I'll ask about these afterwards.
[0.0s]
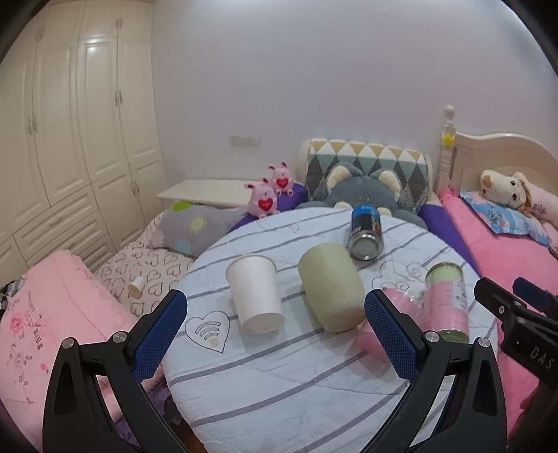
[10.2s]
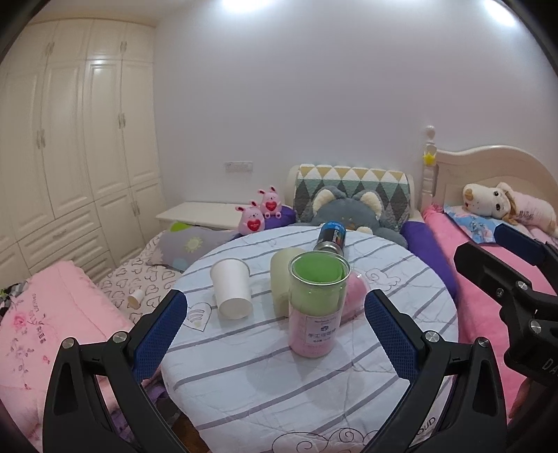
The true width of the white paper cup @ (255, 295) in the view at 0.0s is 5.8 cm.
